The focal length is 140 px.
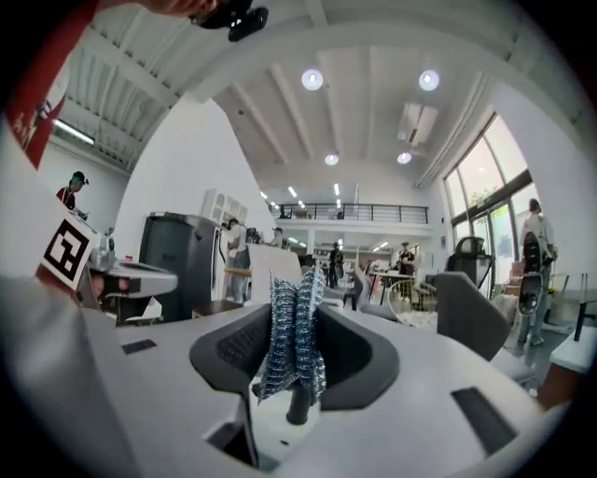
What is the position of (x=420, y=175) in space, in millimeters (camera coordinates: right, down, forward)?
(5126, -2611, 4590)

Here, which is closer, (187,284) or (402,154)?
(187,284)

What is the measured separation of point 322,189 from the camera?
5.990 metres

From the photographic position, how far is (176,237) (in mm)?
837

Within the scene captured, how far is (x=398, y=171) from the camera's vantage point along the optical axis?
4.933 metres

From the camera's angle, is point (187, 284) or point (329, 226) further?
point (329, 226)

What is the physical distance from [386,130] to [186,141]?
5581 mm

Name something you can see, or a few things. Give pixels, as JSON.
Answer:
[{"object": "blue-grey mesh scrubber", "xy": [290, 340]}]

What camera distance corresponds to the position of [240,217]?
9.478ft

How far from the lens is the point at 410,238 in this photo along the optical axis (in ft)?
16.197

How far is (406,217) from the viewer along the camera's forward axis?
4.824 metres

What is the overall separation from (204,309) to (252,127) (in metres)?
6.062

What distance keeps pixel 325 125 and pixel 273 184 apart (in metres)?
3.441

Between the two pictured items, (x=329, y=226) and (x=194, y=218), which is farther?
(x=329, y=226)

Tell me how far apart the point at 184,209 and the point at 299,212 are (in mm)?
4965

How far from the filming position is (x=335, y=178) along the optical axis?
5741 millimetres

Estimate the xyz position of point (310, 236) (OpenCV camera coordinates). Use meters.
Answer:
(0.462, -0.036, 5.947)

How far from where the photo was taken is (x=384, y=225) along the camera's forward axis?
500.8 cm
